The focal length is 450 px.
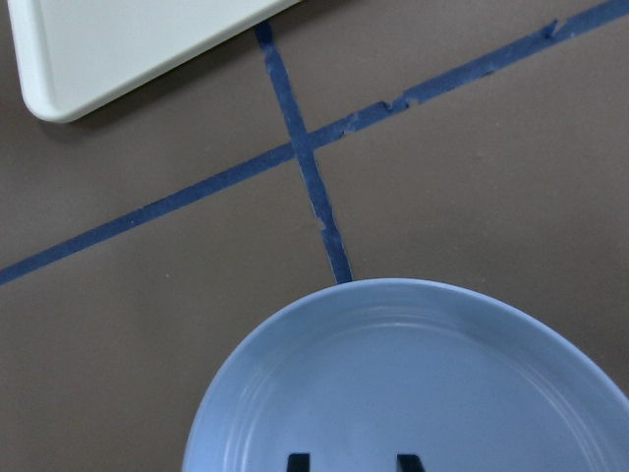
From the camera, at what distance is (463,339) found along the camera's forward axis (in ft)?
0.649

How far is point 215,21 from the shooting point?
0.872 ft

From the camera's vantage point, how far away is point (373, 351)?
211 mm

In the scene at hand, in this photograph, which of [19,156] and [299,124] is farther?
[19,156]

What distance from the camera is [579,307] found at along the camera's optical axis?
191 mm

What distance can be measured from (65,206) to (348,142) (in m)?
0.188

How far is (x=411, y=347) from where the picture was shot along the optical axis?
20.6cm

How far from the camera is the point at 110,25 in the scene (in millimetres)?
293

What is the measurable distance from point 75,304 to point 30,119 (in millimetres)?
133

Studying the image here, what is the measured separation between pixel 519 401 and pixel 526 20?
6.80 inches

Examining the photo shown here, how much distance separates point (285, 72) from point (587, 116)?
150 millimetres

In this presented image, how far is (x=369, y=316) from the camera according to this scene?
0.679ft

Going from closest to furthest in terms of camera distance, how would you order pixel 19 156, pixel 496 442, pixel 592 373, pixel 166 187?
pixel 592 373, pixel 496 442, pixel 166 187, pixel 19 156

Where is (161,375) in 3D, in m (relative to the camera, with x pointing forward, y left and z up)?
(0.253, 0.086, -0.078)

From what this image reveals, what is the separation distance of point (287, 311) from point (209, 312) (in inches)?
2.49

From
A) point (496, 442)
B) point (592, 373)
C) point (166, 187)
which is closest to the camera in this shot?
point (592, 373)

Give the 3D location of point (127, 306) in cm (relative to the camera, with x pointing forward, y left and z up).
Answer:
(26.6, 11.0, -4.2)

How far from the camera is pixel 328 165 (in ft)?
0.774

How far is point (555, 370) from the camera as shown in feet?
0.584

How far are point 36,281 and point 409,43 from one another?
10.48 inches

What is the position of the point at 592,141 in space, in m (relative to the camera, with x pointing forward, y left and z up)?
(0.198, -0.121, 0.041)

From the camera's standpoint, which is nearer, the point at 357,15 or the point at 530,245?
the point at 530,245
